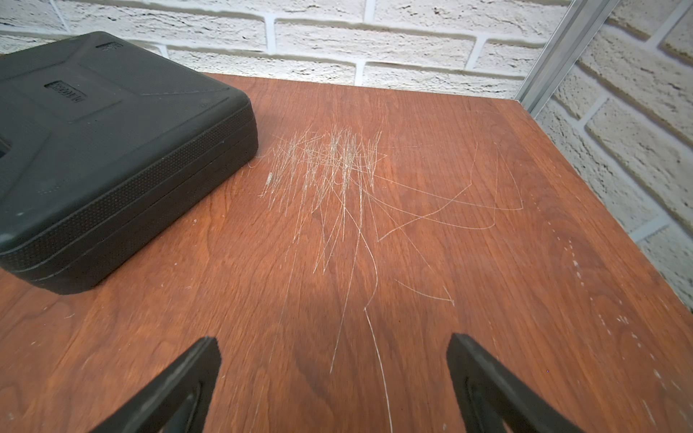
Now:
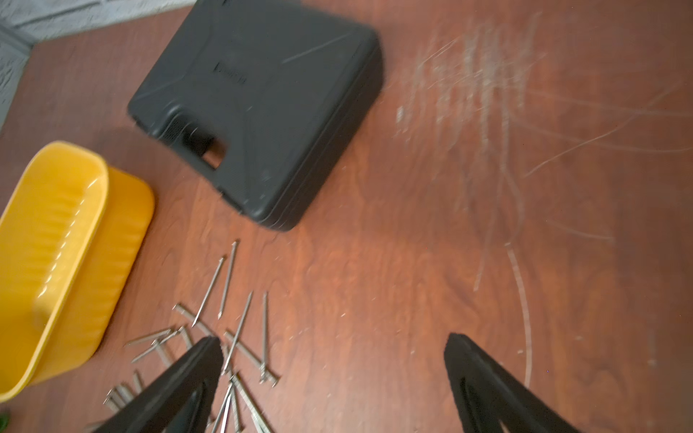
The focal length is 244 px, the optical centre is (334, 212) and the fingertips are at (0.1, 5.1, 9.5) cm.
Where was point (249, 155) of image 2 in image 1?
[37, 163]
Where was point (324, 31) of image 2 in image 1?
[197, 84]
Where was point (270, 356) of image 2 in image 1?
out of view
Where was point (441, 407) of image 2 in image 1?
out of view
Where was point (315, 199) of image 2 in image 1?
[142, 252]
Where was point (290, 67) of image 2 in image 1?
[146, 99]
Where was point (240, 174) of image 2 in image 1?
[8, 179]
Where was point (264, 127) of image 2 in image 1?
[80, 139]
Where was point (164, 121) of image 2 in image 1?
out of view
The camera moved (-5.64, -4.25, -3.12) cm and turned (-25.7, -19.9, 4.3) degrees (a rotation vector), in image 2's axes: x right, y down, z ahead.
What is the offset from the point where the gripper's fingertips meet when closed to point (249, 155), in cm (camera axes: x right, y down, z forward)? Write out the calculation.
Match in image 1: (37, 163)
Lens distortion: small
Corrected for the turn = (37, 163) rotated by (25.7, 19.9, -4.3) degrees = (156, 83)
Disparity in x = 156 - 249 = -93 px
Pixels from centre = 156 - 334 = -178 px
Depth = (focal length * move right - pixels from centre * move ahead) / disparity = (244 * (-5.64) - (-178) * (-3.12)) / (-93) = (-1376.16 - 555.36) / (-93) = -1931.52 / (-93) = 20.8 cm
Right of the camera ~ -7.2 cm
Down from the camera ~ -4.5 cm
Offset = (right, down, depth) - fingertips = (-7.2, -4.5, 20.8) - (0.1, 5.1, 9.5) = (-7.3, -9.6, 11.3) cm
If I closed now, would that point be between the fingertips? no
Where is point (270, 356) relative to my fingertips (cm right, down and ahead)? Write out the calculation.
Match in image 1: out of view, so can't triangulate
Estimated depth ~ 23.2 cm
Right of the camera ~ -6.1 cm
Down from the camera ~ 12.8 cm
Offset = (right, down, depth) - fingertips = (-6.1, 12.8, 23.2) - (0.1, 5.1, 9.5) = (-6.2, 7.7, 13.7) cm
If I closed now, would that point be between the fingertips? no
